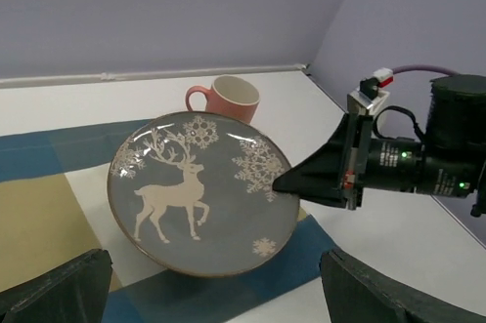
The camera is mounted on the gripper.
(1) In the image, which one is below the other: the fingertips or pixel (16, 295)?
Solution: Pixel (16, 295).
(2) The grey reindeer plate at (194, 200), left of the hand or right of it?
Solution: Left.
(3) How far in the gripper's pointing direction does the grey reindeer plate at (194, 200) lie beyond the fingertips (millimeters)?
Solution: 190 mm.
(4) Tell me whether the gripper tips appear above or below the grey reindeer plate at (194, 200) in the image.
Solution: Below.
